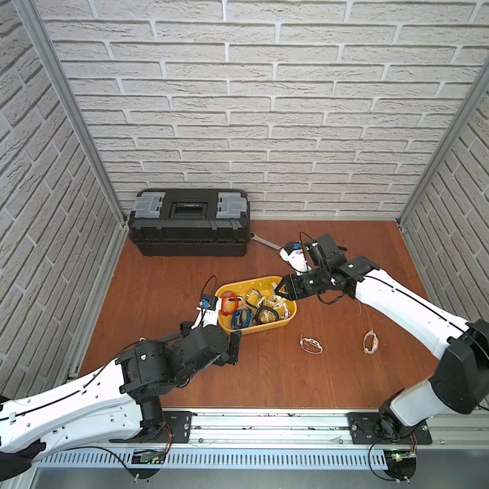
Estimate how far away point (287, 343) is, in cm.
89.9
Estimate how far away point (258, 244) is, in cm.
114.8
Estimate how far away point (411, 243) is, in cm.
122.2
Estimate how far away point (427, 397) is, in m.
0.545
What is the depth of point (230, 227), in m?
0.976
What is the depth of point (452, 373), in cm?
43.9
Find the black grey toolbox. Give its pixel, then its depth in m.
(195, 222), 0.978 m
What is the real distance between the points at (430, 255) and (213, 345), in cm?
95.9
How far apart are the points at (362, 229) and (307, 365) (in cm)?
62.8
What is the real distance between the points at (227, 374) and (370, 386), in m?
0.403
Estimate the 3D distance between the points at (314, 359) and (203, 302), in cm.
45.5
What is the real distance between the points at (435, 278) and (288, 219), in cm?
58.5
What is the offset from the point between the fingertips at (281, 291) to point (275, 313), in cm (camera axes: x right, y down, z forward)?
-1.0, 8.0, 7.3
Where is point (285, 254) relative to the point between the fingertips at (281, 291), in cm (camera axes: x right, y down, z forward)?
0.6, -10.4, -5.1
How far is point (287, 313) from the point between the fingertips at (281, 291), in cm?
12.4
